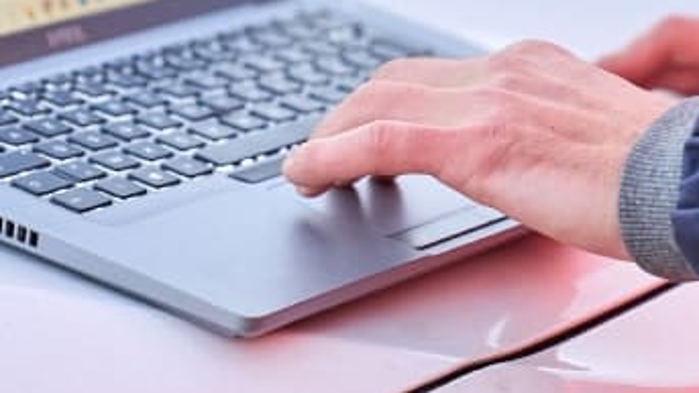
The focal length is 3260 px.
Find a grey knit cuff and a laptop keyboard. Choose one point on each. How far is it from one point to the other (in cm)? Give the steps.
Grey knit cuff: pixel (659, 192), depth: about 126.7 cm
Laptop keyboard: pixel (157, 113), depth: about 150.3 cm
Offset in the image plane: about 21.5 cm
Depth offset = 150.3 - 126.7 = 23.6 cm
Distance = sqrt(offset in the image plane^2 + depth offset^2) = sqrt(21.5^2 + 23.6^2) = 31.9 cm
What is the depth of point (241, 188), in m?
1.417
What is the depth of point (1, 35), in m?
1.559
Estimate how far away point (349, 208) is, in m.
1.399
